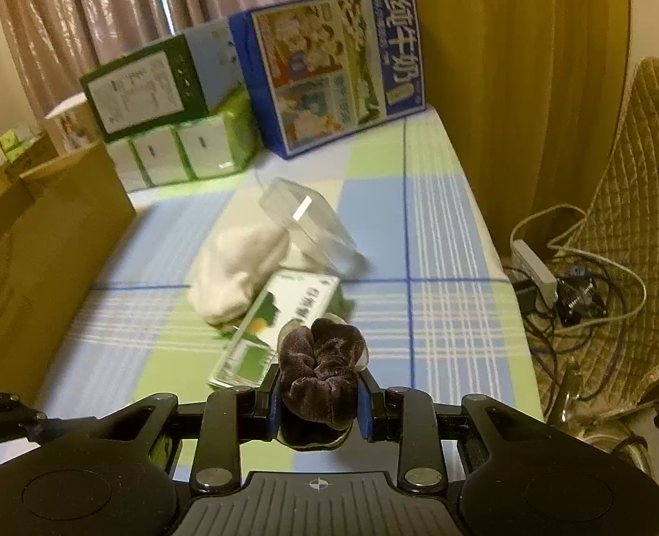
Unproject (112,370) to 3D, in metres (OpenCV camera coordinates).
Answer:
(-0.202, 0.093, 0.279)

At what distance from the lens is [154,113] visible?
441 mm

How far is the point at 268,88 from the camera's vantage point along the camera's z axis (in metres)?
0.43

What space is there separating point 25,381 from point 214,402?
330mm

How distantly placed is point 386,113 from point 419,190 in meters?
0.22

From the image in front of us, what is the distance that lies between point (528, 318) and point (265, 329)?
0.57 metres

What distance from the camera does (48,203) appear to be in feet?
0.98

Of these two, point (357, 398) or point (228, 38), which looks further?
point (228, 38)

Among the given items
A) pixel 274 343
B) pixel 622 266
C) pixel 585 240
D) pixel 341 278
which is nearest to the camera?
pixel 274 343

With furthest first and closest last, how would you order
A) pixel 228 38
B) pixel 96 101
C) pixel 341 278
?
1. pixel 228 38
2. pixel 96 101
3. pixel 341 278

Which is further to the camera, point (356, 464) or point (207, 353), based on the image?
point (207, 353)

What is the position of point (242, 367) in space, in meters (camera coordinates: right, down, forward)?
(-0.059, 0.067, 0.231)

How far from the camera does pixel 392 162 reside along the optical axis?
46.0 centimetres

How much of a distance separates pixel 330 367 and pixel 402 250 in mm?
227

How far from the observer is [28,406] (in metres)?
0.25

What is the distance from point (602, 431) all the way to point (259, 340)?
398 mm

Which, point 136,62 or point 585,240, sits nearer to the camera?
point 136,62

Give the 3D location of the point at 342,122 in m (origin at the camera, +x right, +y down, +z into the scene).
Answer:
(0.021, -0.223, 0.519)

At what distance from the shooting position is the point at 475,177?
71.9cm

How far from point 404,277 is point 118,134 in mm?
479

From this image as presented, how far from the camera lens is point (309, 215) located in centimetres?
28.1

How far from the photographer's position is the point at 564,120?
1.966 feet

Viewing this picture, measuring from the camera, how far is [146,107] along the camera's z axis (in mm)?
433
